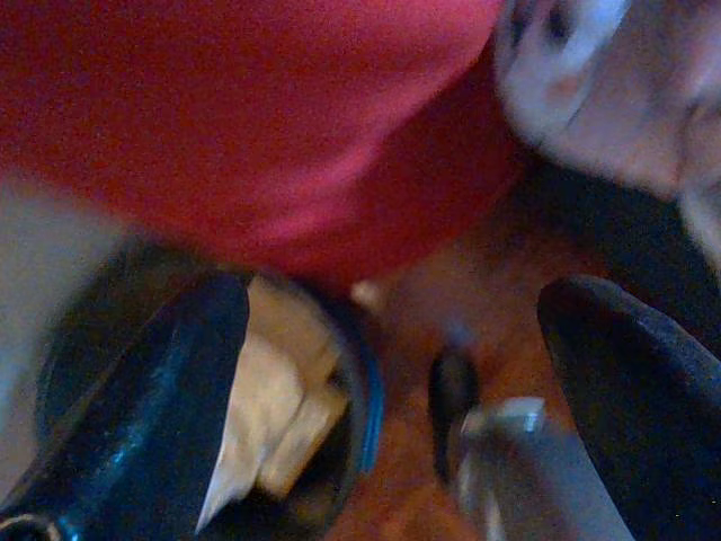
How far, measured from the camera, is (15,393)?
420 millimetres

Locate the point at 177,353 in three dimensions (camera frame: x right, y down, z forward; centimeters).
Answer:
(-2.8, 1.2, 6.7)

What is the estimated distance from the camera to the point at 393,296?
2.194 ft

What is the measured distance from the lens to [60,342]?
41.0 cm

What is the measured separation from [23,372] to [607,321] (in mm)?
491

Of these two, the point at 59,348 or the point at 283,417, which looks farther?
the point at 283,417

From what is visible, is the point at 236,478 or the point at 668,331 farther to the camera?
the point at 236,478

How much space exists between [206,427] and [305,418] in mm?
449

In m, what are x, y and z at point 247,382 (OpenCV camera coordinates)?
(-0.130, 0.127, 0.512)

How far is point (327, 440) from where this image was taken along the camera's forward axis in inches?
19.13

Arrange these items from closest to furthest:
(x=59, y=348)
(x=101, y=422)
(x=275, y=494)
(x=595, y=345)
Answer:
1. (x=101, y=422)
2. (x=595, y=345)
3. (x=59, y=348)
4. (x=275, y=494)

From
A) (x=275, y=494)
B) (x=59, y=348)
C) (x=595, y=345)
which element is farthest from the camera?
(x=275, y=494)

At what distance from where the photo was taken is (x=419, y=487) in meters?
0.647

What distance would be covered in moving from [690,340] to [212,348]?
7.6 cm

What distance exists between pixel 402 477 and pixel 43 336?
48.3 cm

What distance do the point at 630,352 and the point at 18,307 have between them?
42.5 cm

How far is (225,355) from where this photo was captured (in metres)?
0.085

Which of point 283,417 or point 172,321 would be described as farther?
point 283,417

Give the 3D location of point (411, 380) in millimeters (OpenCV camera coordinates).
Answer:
(70, 160, 659)

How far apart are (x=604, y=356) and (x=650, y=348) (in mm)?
11

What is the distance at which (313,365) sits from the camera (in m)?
0.505

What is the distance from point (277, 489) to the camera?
1.556 ft

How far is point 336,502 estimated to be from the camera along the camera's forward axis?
388 mm
